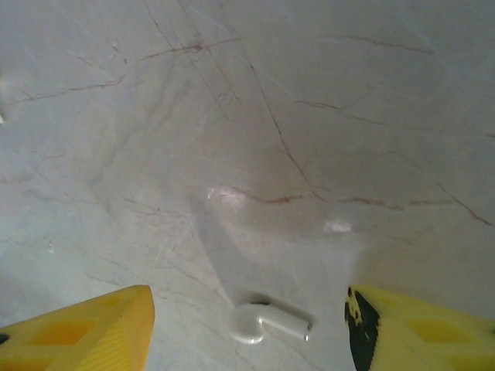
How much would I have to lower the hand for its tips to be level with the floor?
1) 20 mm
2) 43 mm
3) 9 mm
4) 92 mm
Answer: 1
